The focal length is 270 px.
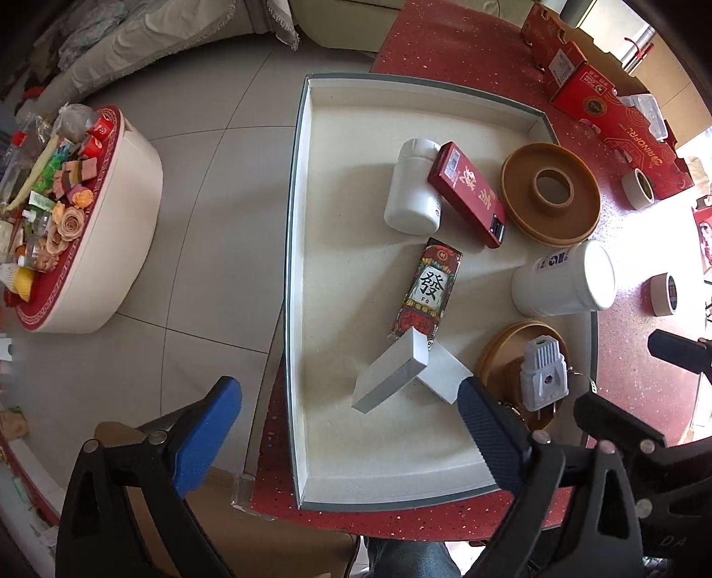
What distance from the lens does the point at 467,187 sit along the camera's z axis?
141mm

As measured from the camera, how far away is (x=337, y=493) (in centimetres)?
13.9

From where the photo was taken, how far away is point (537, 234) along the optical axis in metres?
0.149

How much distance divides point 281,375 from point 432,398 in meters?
0.098

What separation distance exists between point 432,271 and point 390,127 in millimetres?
122

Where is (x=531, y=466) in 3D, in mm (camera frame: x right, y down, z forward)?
(53, 47, 56)

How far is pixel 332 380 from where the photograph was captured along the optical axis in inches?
6.43

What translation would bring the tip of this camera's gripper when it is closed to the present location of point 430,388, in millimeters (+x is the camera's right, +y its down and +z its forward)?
(48, 15, 20)

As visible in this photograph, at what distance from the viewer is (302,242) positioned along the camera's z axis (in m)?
0.168

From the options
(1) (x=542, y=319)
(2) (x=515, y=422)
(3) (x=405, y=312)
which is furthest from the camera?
(1) (x=542, y=319)

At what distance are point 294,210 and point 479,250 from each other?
0.123 meters

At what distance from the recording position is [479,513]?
157 millimetres

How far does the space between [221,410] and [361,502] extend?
0.103 metres

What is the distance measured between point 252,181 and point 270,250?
0.824 ft

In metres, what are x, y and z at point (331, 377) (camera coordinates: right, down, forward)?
(-0.011, 0.045, 0.164)

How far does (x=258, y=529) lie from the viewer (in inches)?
9.97

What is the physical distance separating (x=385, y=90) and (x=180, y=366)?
34.00 inches

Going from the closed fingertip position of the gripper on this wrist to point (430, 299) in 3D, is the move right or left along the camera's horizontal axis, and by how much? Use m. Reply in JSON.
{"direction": "right", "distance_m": 0.045}

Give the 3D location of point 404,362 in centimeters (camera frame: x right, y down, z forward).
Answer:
(2.5, 2.6, 11.8)

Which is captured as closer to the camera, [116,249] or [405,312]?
[405,312]

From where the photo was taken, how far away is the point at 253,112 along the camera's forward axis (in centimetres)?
79.5

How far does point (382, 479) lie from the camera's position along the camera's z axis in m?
0.155

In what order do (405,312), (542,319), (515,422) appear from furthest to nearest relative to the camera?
(542,319)
(405,312)
(515,422)

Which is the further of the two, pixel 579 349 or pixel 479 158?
pixel 479 158

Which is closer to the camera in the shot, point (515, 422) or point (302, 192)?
point (515, 422)

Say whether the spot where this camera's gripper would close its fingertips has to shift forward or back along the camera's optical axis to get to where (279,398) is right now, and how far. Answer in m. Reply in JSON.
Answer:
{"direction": "forward", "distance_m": 0.032}

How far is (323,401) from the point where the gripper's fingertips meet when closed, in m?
0.044
